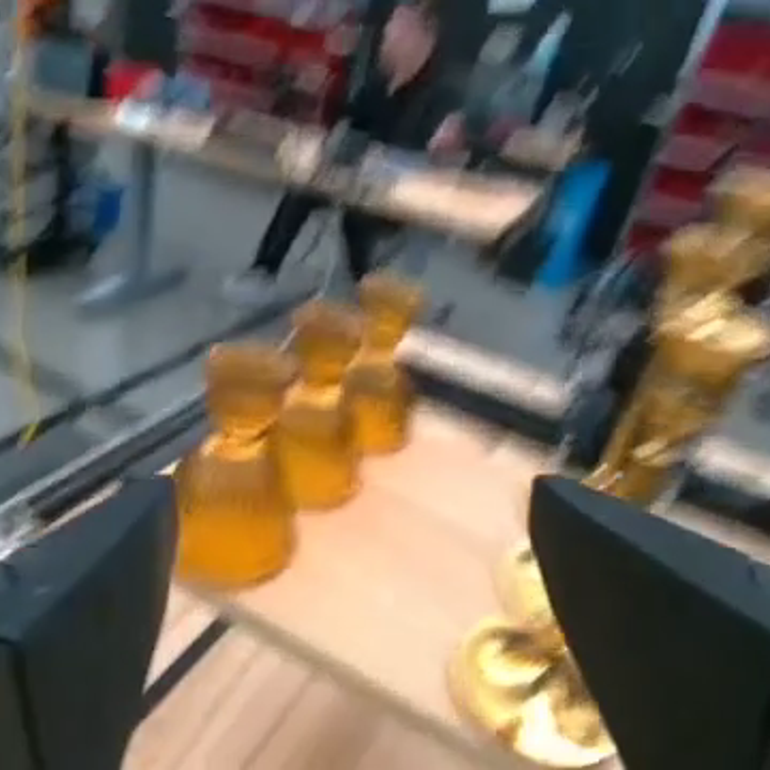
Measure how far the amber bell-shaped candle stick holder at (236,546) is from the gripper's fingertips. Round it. about 19 centimeters
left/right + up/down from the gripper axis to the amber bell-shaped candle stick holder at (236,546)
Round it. 4 centimeters left; 10 centimeters down
